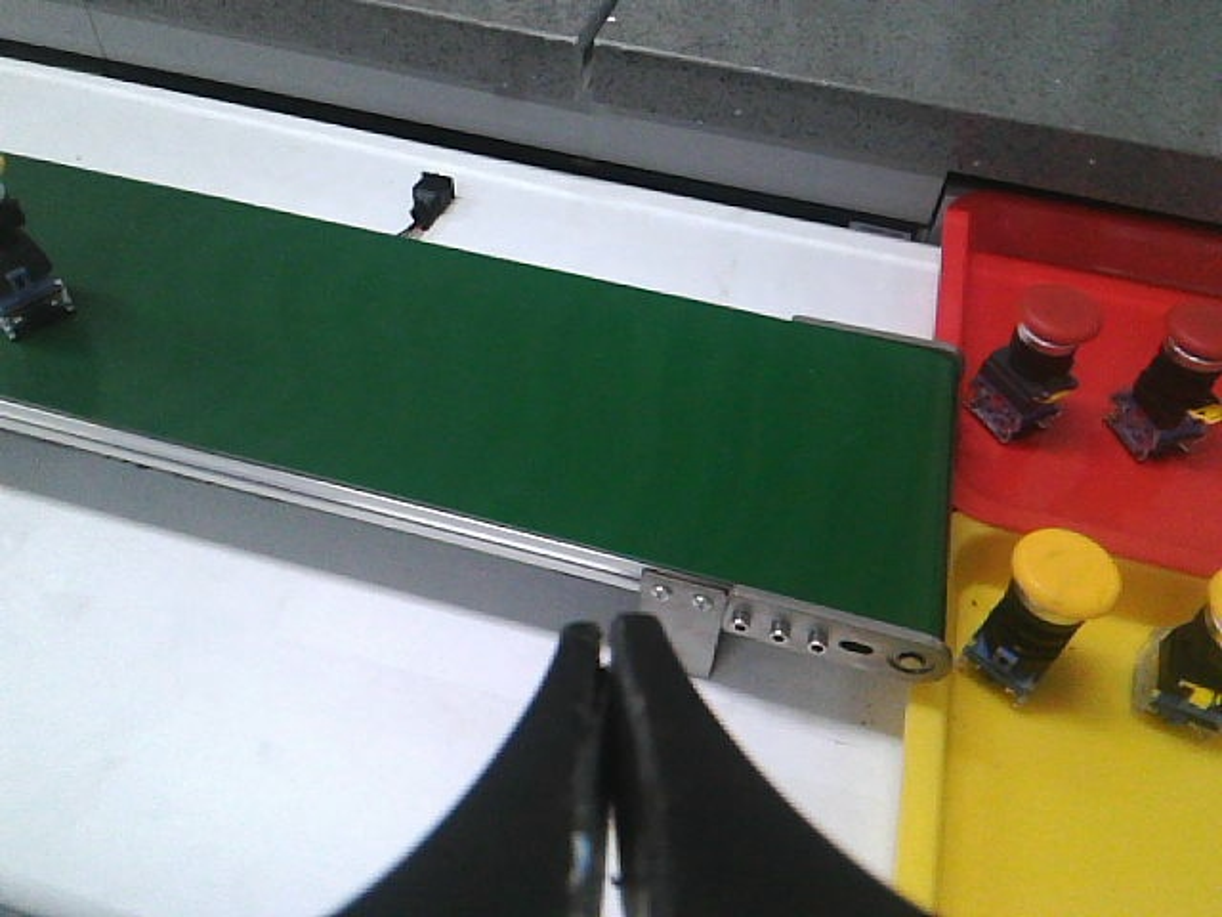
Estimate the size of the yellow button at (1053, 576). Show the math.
Physical size ~ 3.7 cm
Opposite edges: (1014, 576), (1119, 576)
Size in the image = 1119 - 1014 = 105 px
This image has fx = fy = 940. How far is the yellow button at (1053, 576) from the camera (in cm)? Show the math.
Depth = focal length * physical size / size in the image = 940 * 3.7 / 105 = 33.1 cm
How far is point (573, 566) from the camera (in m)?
0.36
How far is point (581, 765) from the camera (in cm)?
8.1
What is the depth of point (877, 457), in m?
0.39
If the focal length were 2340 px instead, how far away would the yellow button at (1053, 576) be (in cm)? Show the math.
Depth = focal length * physical size / size in the image = 2340 * 3.7 / 105 = 82.5 cm
